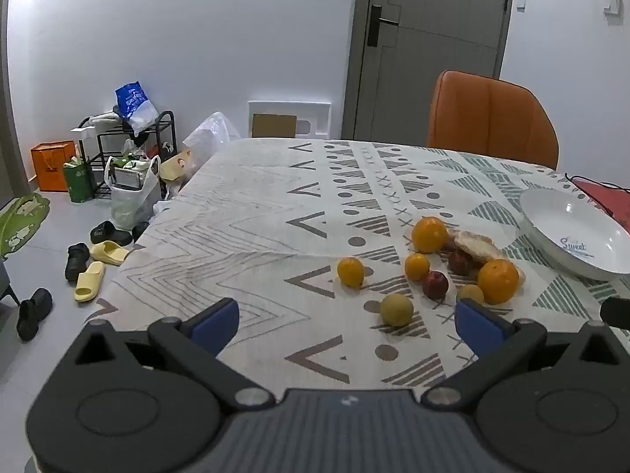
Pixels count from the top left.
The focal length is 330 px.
The yellow-green fruit @ x=397, y=307 has a width of 27 millimeters.
The nearer to the camera, of the yellow-green fruit @ x=397, y=307 and the plate, is the yellow-green fruit.
Looking at the rack and the patterned cloth, what sits nearer the lens is the patterned cloth.
Going straight from the patterned cloth @ x=260, y=229 to the rack @ x=162, y=122 covers 1682 millimeters.
